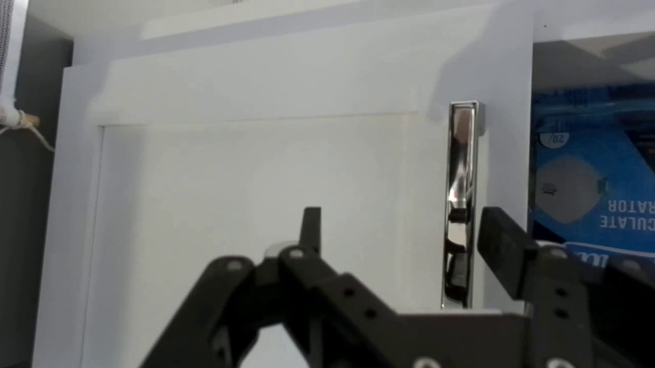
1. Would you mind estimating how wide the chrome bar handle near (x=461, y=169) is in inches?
0.5 inches.
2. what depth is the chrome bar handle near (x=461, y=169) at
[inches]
7.0 inches.
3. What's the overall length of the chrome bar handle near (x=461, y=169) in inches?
3.8 inches.
